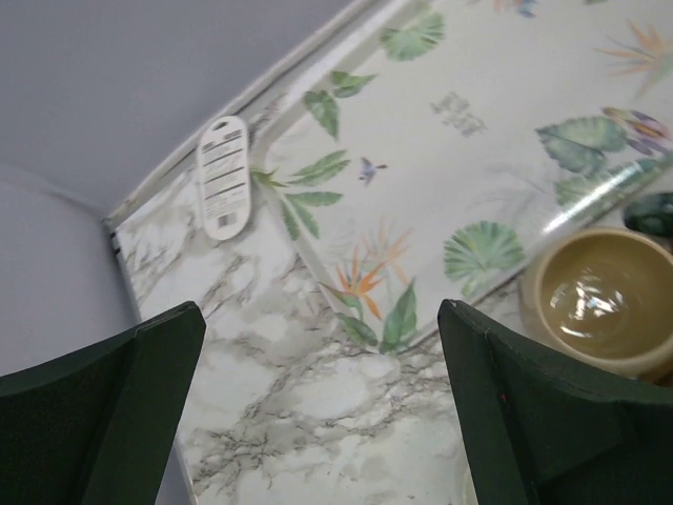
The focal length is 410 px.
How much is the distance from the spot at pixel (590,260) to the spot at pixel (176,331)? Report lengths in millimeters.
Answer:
roughly 290 mm
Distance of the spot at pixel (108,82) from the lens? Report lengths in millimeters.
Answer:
roughly 462 mm
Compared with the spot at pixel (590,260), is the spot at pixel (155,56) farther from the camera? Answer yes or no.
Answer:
yes
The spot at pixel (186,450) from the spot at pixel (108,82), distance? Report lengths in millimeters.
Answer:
roughly 424 mm
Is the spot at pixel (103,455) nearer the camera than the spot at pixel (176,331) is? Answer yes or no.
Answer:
yes
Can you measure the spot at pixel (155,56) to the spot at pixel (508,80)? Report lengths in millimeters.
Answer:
roughly 383 mm
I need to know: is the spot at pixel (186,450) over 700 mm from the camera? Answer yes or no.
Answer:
no
